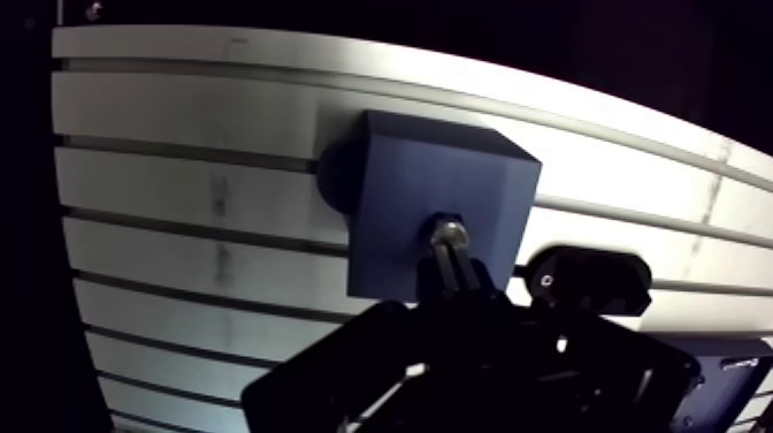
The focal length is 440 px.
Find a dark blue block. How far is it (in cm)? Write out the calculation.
Location: (446, 167)
Edges: (355, 202), (525, 223)
Apparent size = √((525 − 355)² + (223 − 202)²) = 171 px
True size ≈ 7.5 cm
Depth = focal length × true size ÷ apparent size = 440 × 7.5 ÷ 171 = 19.3 cm
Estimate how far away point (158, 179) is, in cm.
24.7
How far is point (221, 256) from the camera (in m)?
0.268
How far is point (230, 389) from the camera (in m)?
0.314
